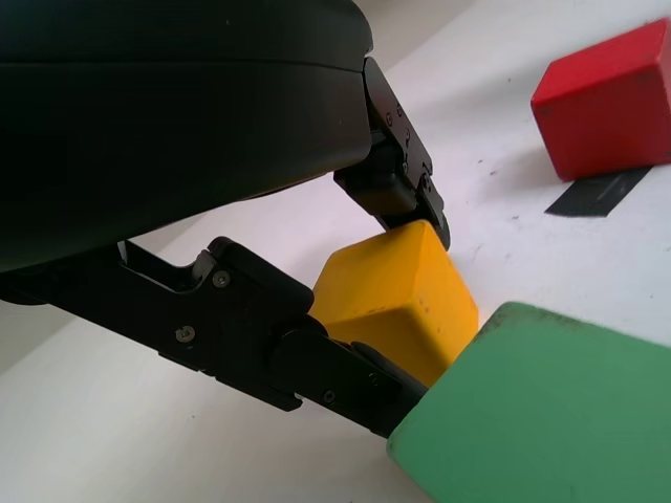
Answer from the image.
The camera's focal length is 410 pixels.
1. Find a red block and give the pixel.
<608, 100>
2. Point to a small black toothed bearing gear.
Not found.
